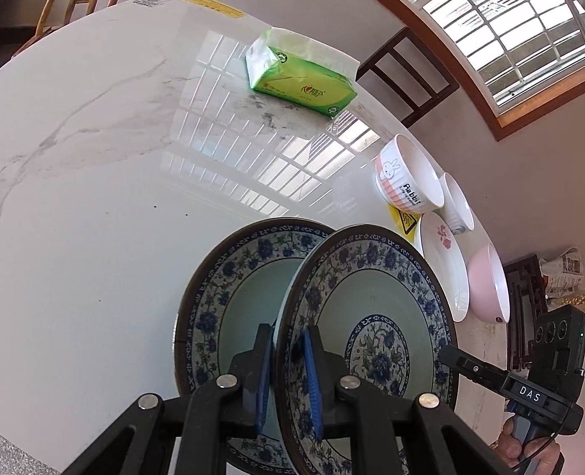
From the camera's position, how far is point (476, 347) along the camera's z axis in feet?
1.274

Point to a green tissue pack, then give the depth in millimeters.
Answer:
[301, 82], 264 millimeters

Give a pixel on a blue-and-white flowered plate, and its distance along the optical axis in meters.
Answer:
[376, 342], 0.166 meters

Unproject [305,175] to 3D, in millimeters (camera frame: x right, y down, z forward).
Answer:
(13, -64, 260)

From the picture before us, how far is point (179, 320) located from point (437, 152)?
4.667ft

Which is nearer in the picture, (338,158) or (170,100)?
(170,100)

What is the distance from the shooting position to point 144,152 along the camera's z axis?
17.1 centimetres

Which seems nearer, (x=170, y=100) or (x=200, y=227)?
(x=200, y=227)

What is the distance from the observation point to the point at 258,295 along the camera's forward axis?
16.8cm

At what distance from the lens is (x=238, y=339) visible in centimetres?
15.1

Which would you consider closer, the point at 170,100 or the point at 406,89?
the point at 170,100

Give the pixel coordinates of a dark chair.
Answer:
[410, 78]

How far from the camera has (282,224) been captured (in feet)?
0.604

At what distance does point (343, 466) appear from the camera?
97 mm

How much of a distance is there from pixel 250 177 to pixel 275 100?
13.8 cm

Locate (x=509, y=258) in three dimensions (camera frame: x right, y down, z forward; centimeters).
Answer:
(196.2, 12.9, 171.0)

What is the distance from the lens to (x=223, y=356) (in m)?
0.140

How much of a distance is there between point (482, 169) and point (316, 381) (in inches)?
62.59

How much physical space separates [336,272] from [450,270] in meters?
0.330

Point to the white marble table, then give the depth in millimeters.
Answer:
[82,225], 128 millimeters

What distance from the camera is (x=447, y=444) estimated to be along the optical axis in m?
0.045
